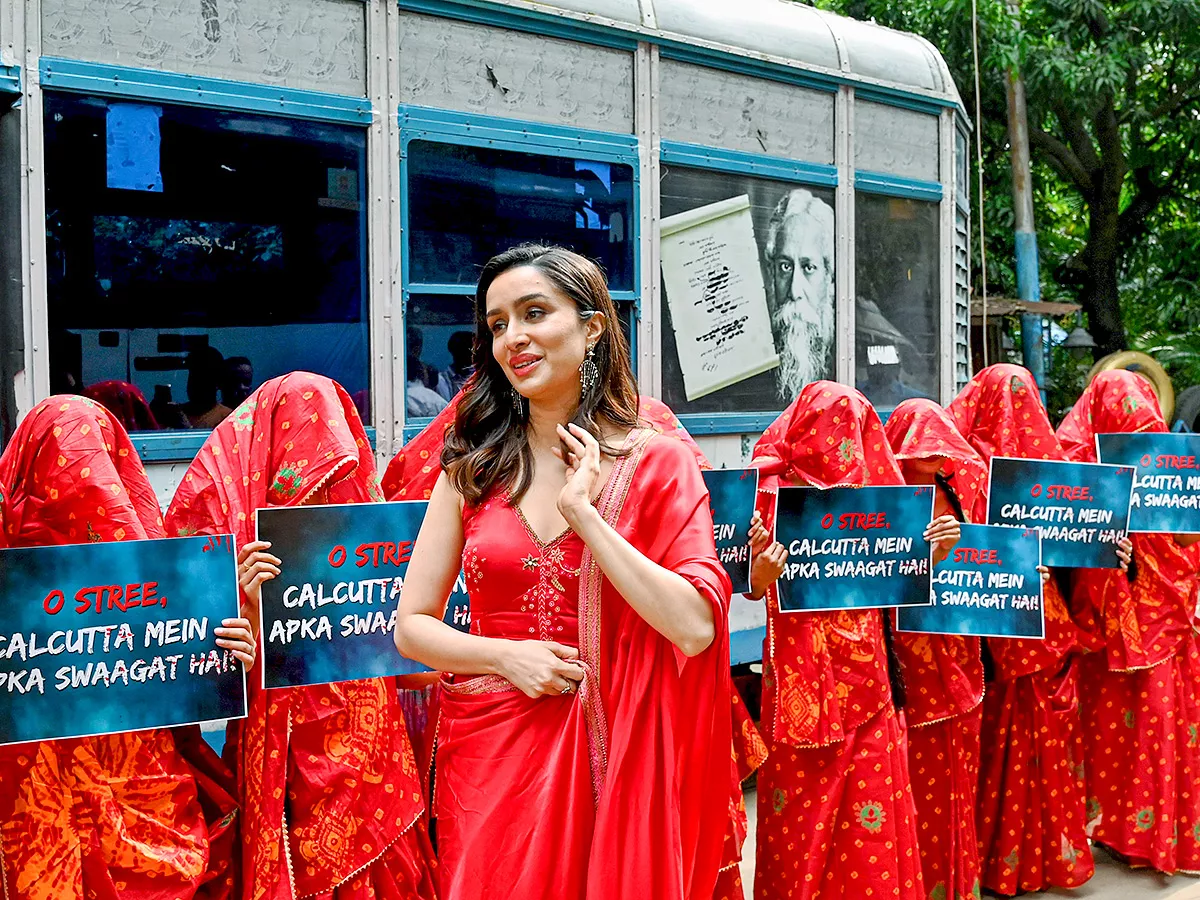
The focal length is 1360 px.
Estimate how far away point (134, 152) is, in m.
3.969
